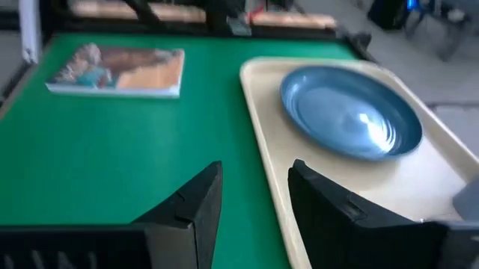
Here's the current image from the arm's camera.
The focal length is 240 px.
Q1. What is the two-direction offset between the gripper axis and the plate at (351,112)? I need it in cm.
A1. right by 20.1 cm, then down by 6.8 cm

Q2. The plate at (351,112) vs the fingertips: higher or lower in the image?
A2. higher

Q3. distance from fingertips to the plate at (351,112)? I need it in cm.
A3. ~40.7 cm

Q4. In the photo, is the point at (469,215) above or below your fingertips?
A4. below

